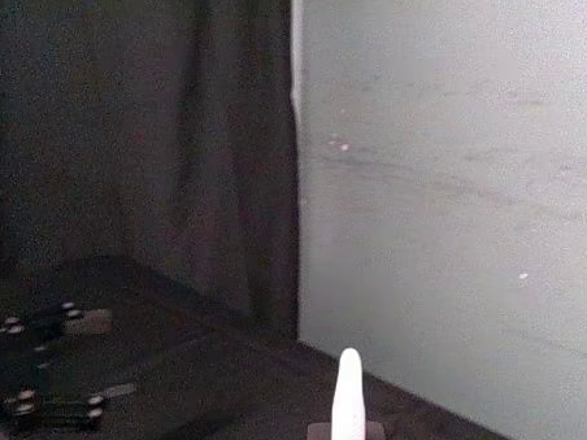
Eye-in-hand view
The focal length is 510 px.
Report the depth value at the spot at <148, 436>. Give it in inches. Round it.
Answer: around 18 inches
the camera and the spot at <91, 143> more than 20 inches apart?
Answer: yes
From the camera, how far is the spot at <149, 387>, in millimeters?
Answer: around 523 millimeters
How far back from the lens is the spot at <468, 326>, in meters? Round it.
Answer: around 0.79 meters
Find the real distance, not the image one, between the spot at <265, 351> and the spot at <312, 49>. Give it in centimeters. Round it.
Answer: around 53 centimeters
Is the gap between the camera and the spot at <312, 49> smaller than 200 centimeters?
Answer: yes
